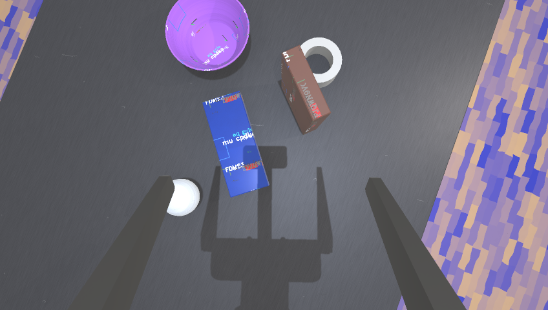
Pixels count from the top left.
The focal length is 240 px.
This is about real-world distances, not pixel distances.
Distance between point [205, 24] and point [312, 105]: 18.5 cm
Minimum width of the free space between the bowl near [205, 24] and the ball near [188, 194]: 11.7 cm
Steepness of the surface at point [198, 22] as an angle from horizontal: 53 deg
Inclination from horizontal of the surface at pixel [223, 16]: 54 deg
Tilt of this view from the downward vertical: 3 deg
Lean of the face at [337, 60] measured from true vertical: 89 deg
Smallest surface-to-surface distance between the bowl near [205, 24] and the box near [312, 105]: 4.9 cm
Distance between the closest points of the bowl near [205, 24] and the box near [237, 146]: 2.7 cm
